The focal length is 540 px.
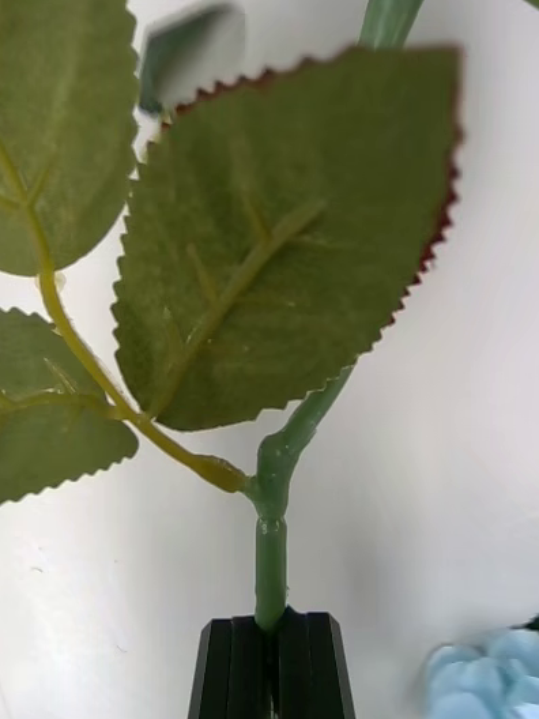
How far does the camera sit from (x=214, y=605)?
0.932ft

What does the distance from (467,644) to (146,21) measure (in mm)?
309

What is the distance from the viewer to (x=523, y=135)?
19.2cm

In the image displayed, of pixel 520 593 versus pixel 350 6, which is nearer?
pixel 350 6

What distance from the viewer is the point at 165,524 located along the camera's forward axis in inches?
11.09

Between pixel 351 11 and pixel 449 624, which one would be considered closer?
pixel 351 11

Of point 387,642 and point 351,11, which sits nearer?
point 351,11

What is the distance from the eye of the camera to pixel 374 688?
26.4 centimetres

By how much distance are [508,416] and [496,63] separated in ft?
0.430

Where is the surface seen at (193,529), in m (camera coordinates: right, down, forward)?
(-0.039, 0.088, 0.277)

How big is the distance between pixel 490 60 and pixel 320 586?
0.769 feet

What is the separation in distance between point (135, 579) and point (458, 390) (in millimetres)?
204

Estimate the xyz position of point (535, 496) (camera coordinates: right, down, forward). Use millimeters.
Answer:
(109, 56, 219)

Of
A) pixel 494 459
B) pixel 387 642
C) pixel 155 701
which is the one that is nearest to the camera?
pixel 494 459

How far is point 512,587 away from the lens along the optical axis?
23.1cm

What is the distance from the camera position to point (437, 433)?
22.6 cm

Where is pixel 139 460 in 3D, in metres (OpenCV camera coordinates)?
(-0.068, 0.053, 0.278)

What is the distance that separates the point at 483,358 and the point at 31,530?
269mm

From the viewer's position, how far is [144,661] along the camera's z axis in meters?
0.310

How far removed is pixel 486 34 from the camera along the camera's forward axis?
188 millimetres

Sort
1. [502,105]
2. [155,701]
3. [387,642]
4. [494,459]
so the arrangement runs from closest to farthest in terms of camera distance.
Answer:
[502,105], [494,459], [387,642], [155,701]

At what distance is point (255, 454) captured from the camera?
255mm

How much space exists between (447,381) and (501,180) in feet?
0.260
